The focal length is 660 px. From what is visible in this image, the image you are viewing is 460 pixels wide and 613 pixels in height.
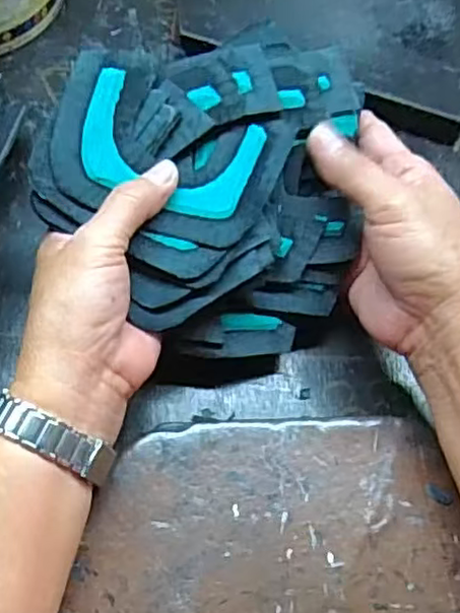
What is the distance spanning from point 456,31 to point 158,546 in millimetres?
391

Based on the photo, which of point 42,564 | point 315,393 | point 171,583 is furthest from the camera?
point 315,393

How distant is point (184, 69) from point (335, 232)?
113 millimetres

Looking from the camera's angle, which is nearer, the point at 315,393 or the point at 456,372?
the point at 456,372

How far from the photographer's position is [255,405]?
36.5cm

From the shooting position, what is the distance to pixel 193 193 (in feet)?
1.081

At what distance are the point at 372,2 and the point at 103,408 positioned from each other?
353mm

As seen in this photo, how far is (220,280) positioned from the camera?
1.066 feet

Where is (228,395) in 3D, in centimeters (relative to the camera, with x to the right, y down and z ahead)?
(-0.1, 5.0, 36.7)

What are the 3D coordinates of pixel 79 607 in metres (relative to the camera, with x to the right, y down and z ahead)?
(-0.069, 0.138, 0.291)

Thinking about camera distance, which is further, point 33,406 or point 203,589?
point 203,589

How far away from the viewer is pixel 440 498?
33.2cm

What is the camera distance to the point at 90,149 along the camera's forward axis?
0.322 metres

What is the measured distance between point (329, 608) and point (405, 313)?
144 millimetres

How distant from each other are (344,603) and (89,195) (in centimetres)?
22.8

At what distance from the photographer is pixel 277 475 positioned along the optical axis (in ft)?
1.082

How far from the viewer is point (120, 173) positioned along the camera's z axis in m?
0.325

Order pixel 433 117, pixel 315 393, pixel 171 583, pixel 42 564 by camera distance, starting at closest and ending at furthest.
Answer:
1. pixel 42 564
2. pixel 171 583
3. pixel 315 393
4. pixel 433 117

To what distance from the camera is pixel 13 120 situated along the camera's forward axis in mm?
391

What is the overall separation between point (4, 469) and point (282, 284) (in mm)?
167

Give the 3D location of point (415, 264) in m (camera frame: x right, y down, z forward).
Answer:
(0.083, -0.018, 0.305)

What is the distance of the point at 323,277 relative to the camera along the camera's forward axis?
1.180ft

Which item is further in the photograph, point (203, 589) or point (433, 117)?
point (433, 117)
